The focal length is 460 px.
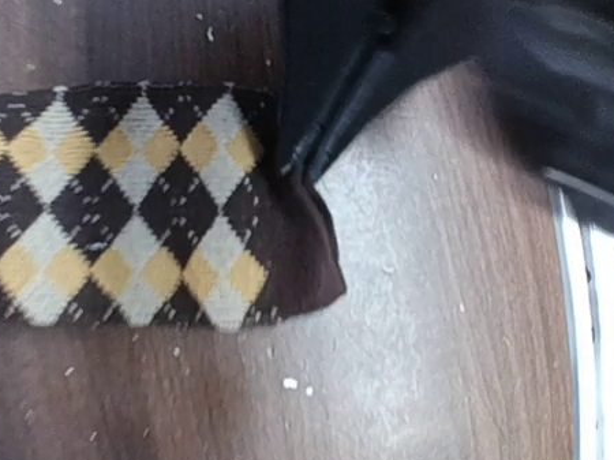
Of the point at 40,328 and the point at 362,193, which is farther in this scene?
the point at 362,193

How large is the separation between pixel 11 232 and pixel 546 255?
0.20 m

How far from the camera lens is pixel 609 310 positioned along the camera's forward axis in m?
0.18

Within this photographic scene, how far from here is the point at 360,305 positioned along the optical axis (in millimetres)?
155

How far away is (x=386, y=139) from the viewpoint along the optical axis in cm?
16.4

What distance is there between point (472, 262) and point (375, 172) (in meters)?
0.05

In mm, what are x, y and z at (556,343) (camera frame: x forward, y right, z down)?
(175, 108, 48)

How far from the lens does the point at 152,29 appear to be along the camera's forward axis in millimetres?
147

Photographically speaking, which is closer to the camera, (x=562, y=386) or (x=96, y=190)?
(x=96, y=190)

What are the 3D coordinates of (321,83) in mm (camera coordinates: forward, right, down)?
(110, 3, -36)

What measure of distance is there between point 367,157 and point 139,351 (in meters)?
0.10

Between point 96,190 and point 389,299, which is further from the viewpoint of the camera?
point 389,299

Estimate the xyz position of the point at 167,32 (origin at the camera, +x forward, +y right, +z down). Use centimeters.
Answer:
(14.9, -5.0, -7.1)

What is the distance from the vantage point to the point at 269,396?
0.469ft

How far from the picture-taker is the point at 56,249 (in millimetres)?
127

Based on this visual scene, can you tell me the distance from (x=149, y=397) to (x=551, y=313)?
162 millimetres

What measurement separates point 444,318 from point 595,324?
8.6 centimetres

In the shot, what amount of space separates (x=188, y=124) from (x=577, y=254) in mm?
171

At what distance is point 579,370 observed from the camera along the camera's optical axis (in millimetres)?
177

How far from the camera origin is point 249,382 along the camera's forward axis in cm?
14.2

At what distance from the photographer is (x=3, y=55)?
5.23 inches
